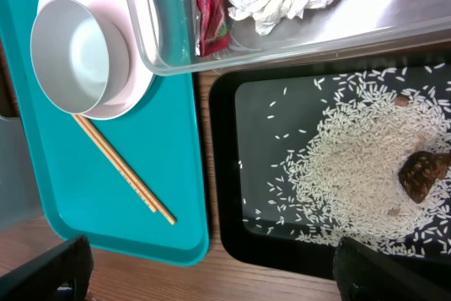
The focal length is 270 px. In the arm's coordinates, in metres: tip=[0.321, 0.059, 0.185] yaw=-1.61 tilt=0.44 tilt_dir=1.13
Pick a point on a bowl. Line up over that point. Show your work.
Bowl: at (80, 58)
Spot straight below the gripper: (292, 140)
Error right in the picture ≈ -0.268 m
Error up in the picture ≈ 0.083 m
Picture right, in the arm's axes = (cos(yaw), sin(yaw)) = (cos(-1.61), sin(-1.61)) = (-0.039, -0.999)
Picture up, in the arm's axes = (-sin(yaw), cos(yaw)) = (0.999, -0.039)
Move = error right × picture right + error up × picture up = -0.268 × (-0.039, -0.999) + 0.083 × (0.999, -0.039) = (0.093, 0.264) m
Goal = tip + move = (0.321, 0.059) + (0.093, 0.264) = (0.414, 0.323) m
Length of the move = √(0.093² + 0.264²) = 0.280 m
Lined up before the move (within 0.02 m)? 0.280 ≥ 0.02, so no
